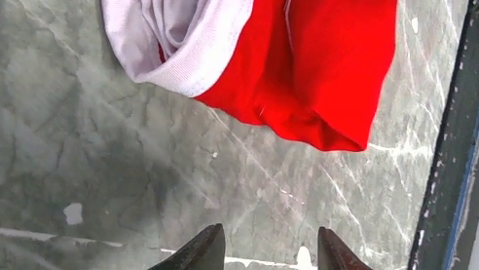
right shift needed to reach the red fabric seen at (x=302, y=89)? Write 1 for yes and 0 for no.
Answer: 1
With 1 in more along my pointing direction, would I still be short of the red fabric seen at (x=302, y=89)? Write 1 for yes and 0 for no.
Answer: 1
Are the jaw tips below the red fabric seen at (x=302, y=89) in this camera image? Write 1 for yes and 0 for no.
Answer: 1
